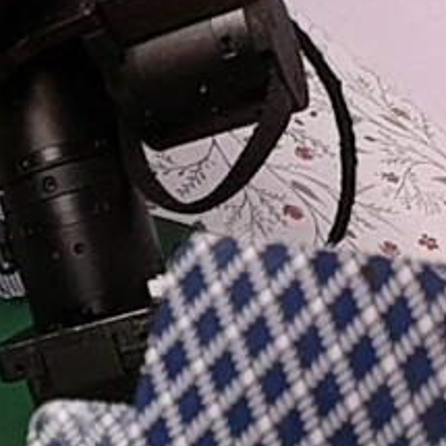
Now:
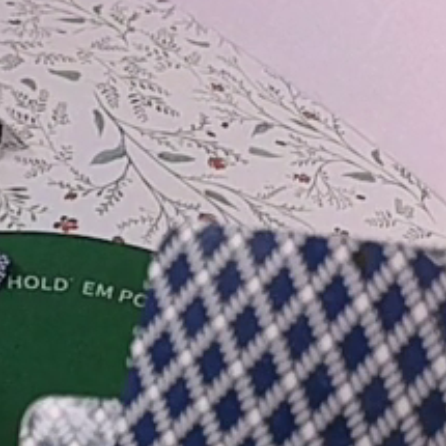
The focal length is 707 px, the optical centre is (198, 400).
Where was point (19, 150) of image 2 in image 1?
hidden
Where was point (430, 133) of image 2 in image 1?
out of view
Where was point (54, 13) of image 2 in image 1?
out of view
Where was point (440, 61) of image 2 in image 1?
out of view
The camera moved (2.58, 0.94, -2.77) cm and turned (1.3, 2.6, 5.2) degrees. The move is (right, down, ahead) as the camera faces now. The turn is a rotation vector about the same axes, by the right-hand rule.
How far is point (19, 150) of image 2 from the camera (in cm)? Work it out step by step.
Same point in image 1: hidden, so can't triangulate
Estimated depth ≈ 51.0 cm
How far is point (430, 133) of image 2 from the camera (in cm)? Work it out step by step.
Same point in image 1: out of view, so can't triangulate
Estimated depth ≈ 58.0 cm
